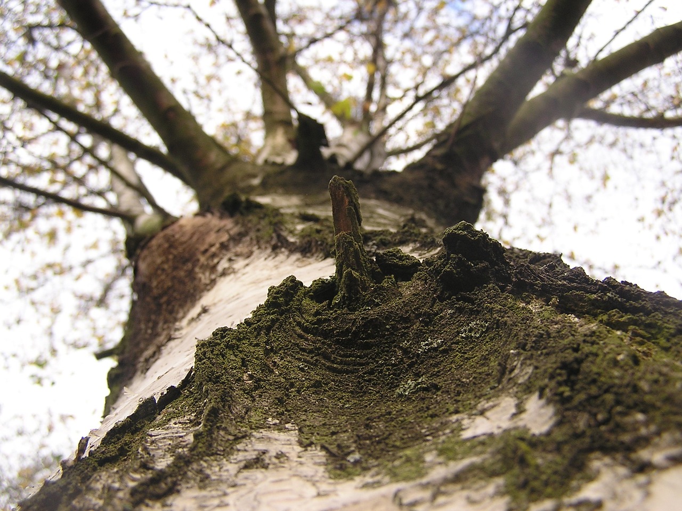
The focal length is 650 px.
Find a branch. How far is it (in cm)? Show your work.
Position in the image: (433, 92)
Opposite edges: (348, 162), (521, 26)
Size in pixels = √((521 - 348)² + (162 - 26)²) = 220 px
Physical size ≈ 45.0 cm
Distance from the camera = focal length × physical size / size in pixels = 650 × 45.0 / 220 = 133.0 cm
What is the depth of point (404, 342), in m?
0.700
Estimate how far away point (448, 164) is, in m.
1.397
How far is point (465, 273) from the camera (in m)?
0.735
